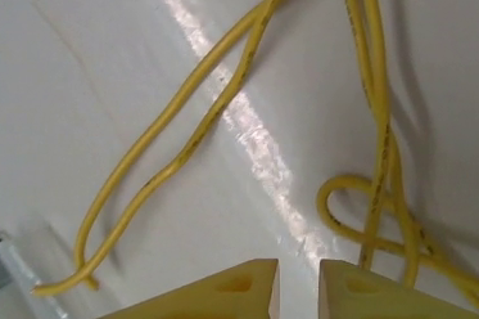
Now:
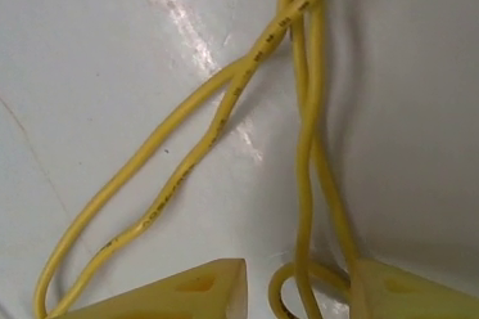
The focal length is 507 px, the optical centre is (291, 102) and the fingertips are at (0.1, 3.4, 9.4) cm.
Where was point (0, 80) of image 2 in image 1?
[60, 18]
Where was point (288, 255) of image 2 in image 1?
[329, 170]
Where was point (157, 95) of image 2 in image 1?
[214, 25]
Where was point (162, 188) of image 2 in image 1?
[197, 126]
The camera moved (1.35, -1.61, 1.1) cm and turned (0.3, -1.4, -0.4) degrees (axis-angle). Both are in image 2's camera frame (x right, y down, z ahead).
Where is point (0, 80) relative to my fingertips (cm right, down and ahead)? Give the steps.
Match in image 1: (60, 18)
Lens distortion: small
Corrected for the turn = (60, 18) rotated by (-0.3, 1.4, 0.4) degrees = (76, 20)
Parallax in x = 76 - 0 = 76 px
Pixels from centre = 76 - 291 = -215 px
Depth = (focal length * move right - pixels from centre * move ahead) / parallax = (507 * 1.35 - (-215) * 1.1) / 76 = (684.45 - (-236.5)) / 76 = 920.95 / 76 = 12.1 cm
Right of the camera = (x - centre x) * depth / focal length = (0 - 291) * 12.1 / 507 = -6.9 cm
Down from the camera = (y - centre y) * depth / focal length = (80 - 102) * 12.1 / 507 = -0.5 cm
Offset = (right, down, depth) - fingertips = (-6.9, -0.5, 12.1) - (0.1, 3.4, 9.4) = (-7.0, -3.9, 2.7) cm
Between the fingers? no
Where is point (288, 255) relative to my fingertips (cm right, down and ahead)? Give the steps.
Match in image 1: (329, 170)
Lens distortion: small
Corrected for the turn = (329, 170) rotated by (-0.3, 1.4, 0.4) degrees = (341, 173)
Parallax in y = 173 - 255 = -82 px
Pixels from centre = 173 - 102 = 71 px
Depth = (focal length * move down - pixels from centre * move ahead) / parallax = (507 * (-1.61) - 71 * 1.1) / (-82) = (-816.27 - 78.1) / (-82) = -894.37 / (-82) = 10.9 cm
Right of the camera = (x - centre x) * depth / focal length = (288 - 291) * 10.9 / 507 = -0.1 cm
Down from the camera = (y - centre y) * depth / focal length = (255 - 102) * 10.9 / 507 = 3.3 cm
Offset = (right, down, depth) - fingertips = (-0.1, 3.3, 10.9) - (0.1, 3.4, 9.4) = (-0.2, -0.1, 1.5) cm
Between the fingers? maybe
